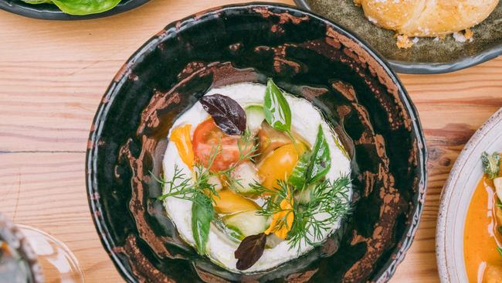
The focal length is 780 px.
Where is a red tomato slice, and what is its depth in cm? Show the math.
Pixel: (211, 144)
Endpoints: (196, 127), (232, 164)
Apparent span = √((232 − 196)² + (164 − 127)²) = 52 px
True span ≈ 3.1 cm
Distance from the camera = focal length × true span ÷ apparent span = 780 × 3.1 ÷ 52 = 46.5 cm
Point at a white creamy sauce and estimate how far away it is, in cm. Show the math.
Pixel: (299, 126)
Endpoints: (208, 254), (296, 98)
Apparent span = √((296 − 208)² + (254 − 98)²) = 179 px
True span ≈ 11.3 cm
Distance from the camera = focal length × true span ÷ apparent span = 780 × 11.3 ÷ 179 = 49.2 cm
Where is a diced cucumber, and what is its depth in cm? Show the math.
Pixel: (246, 223)
Endpoints: (223, 220), (266, 224)
Apparent span = √((266 − 223)² + (224 − 220)²) = 43 px
True span ≈ 2.6 cm
Distance from the camera = focal length × true span ÷ apparent span = 780 × 2.6 ÷ 43 = 47.2 cm
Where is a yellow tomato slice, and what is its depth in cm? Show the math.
Pixel: (279, 165)
Endpoints: (262, 184), (300, 143)
Apparent span = √((300 − 262)² + (184 − 143)²) = 56 px
True span ≈ 3.4 cm
Distance from the camera = focal length × true span ÷ apparent span = 780 × 3.4 ÷ 56 = 47.4 cm
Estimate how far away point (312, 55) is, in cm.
46.5
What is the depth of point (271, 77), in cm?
49.5
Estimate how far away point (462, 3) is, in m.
0.51
